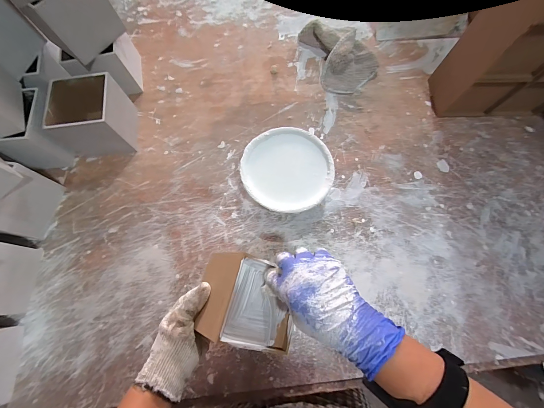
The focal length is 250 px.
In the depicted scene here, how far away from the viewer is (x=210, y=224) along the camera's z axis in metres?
0.502

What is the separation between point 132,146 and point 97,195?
124 millimetres

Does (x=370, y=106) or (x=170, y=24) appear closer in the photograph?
(x=370, y=106)

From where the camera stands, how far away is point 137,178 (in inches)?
21.05

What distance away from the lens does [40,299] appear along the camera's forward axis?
0.460 metres

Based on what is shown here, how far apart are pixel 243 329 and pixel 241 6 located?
30.88 inches

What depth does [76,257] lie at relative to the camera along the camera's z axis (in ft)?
1.584

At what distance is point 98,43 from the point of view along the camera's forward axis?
49.0 cm

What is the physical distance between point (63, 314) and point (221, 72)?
0.598 metres

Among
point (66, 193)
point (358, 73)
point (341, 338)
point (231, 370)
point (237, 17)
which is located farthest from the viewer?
point (237, 17)

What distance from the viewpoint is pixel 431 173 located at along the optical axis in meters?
0.543

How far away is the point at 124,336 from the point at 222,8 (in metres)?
0.800

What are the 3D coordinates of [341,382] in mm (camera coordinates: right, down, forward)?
(114, 291, 415)

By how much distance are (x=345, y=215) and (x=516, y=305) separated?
338mm

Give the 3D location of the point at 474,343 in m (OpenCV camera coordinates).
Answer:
(0.345, 0.238, 0.433)

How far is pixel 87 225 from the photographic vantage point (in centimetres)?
50.5

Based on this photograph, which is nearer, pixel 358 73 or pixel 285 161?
pixel 285 161

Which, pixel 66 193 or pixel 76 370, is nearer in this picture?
pixel 76 370

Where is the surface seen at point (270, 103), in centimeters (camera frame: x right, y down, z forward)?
(-0.4, -23.4, 59.3)

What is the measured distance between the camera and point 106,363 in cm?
42.6

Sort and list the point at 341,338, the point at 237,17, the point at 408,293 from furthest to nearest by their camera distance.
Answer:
the point at 237,17
the point at 408,293
the point at 341,338

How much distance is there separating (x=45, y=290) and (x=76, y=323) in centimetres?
9.0

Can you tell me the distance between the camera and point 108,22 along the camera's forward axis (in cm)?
48.2
